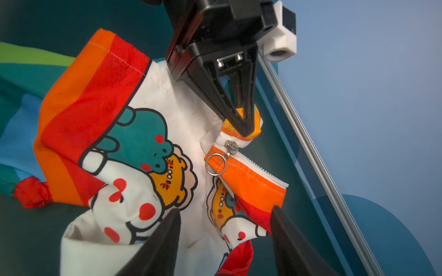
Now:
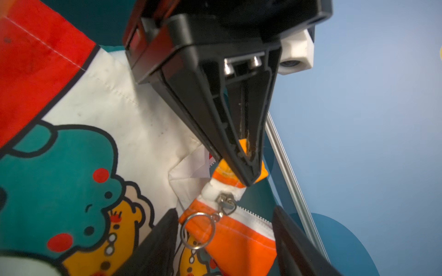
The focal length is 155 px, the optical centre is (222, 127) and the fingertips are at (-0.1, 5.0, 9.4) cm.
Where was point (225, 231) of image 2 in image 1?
[233, 167]
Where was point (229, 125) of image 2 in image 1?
[225, 96]
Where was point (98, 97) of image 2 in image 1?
[153, 91]
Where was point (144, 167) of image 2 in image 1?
[183, 136]
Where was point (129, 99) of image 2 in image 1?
[170, 91]
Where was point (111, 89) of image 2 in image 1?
[160, 86]
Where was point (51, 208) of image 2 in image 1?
[138, 152]
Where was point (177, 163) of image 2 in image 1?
[204, 134]
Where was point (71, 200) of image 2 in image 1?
[146, 149]
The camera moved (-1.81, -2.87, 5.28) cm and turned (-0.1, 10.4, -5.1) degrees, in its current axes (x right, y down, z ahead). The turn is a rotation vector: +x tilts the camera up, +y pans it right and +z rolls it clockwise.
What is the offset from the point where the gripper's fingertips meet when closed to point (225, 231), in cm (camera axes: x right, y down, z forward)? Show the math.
Same point in image 1: (233, 167)
Lens distortion: small
Corrected for the turn = (233, 167) rotated by (0.1, -10.4, 5.1) degrees = (201, 167)
Disparity in y = 167 − 231 = -64 px
Pixels from centre = 167 − 127 = 40 px
Depth = (focal length × move down − pixels from centre × move ahead) ÷ disparity = (155 × (-2.87) − 40 × 5.28) ÷ (-64) = (-444.85 − 211.2) ÷ (-64) = -656.05 ÷ (-64) = 10.3 cm
Right of the camera ≈ 0.2 cm
Down from the camera ≈ 6.5 cm
From the fingertips = (right, down, depth) − fingertips = (0.2, 6.5, 10.3) − (-0.1, 5.0, 9.4) = (0.3, 1.5, 0.9) cm
Between the fingers? maybe
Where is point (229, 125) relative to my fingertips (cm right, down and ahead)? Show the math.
Same point in image 1: (225, 96)
Lens distortion: small, but non-square pixels can throw off triangulation
Estimated depth ≈ 7.8 cm
Right of the camera = (x − centre x) × depth ÷ focal length = (229 − 222) × 7.8 ÷ 155 = 0.4 cm
Down from the camera = (y − centre y) × depth ÷ focal length = (125 − 127) × 7.8 ÷ 155 = -0.1 cm
From the fingertips = (right, down, depth) − fingertips = (0.4, -0.1, 7.8) − (-0.1, 5.0, 9.4) = (0.5, -5.1, -1.6) cm
Between the fingers? no
